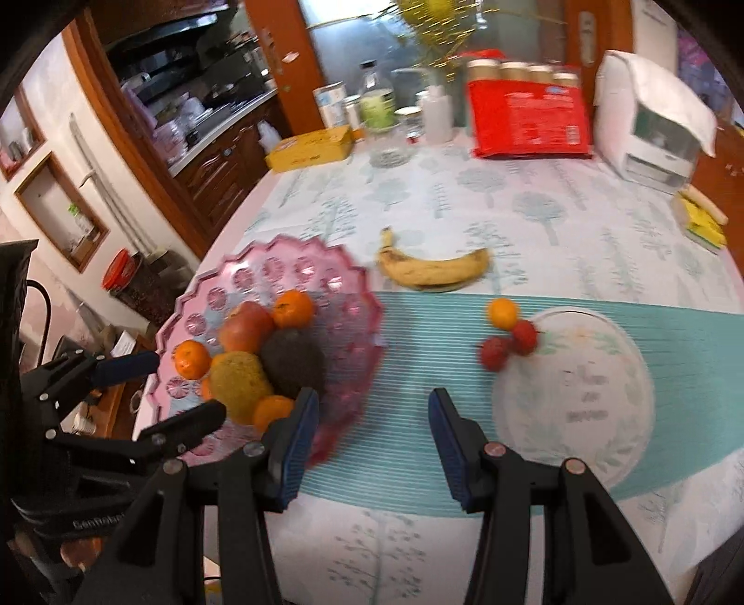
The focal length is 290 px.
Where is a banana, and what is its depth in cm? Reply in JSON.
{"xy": [435, 270], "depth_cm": 29.5}
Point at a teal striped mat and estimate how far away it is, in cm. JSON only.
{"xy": [419, 326], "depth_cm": 29.9}
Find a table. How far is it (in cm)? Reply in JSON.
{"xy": [581, 224], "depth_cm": 33.2}
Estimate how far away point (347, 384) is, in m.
0.229
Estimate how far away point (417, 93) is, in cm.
49.9
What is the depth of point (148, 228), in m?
1.029
